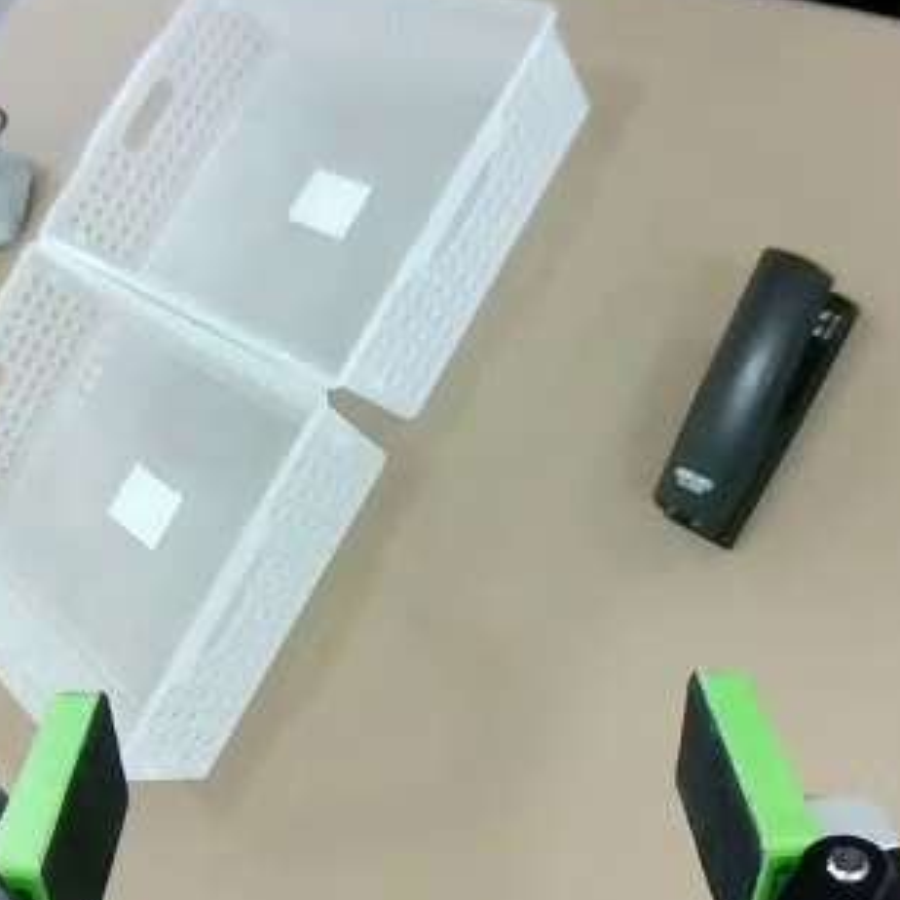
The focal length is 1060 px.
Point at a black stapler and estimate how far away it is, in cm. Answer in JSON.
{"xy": [787, 328], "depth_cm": 39.4}
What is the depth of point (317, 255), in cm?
60.8
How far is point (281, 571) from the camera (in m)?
0.50
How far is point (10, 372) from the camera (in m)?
0.66
